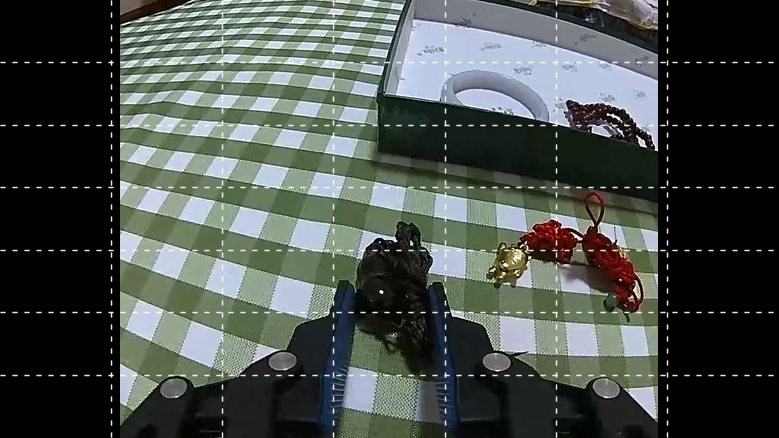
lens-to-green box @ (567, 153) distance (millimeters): 157
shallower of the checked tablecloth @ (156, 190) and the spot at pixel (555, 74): checked tablecloth @ (156, 190)
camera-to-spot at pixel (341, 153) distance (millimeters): 176
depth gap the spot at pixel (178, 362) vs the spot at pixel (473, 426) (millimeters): 40
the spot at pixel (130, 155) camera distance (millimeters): 166
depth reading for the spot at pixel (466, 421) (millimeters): 65
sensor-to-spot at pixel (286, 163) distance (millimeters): 169
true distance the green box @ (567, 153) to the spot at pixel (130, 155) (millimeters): 234
